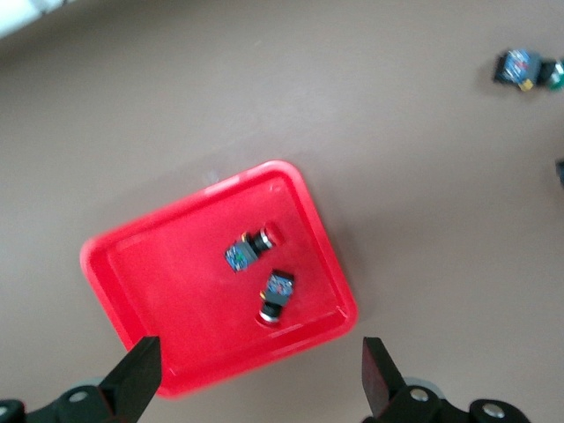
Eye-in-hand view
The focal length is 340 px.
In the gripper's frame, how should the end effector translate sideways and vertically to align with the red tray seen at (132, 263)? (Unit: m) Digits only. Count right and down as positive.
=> [-0.213, 0.038]
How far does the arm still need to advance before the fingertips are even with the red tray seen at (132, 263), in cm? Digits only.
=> 33.2
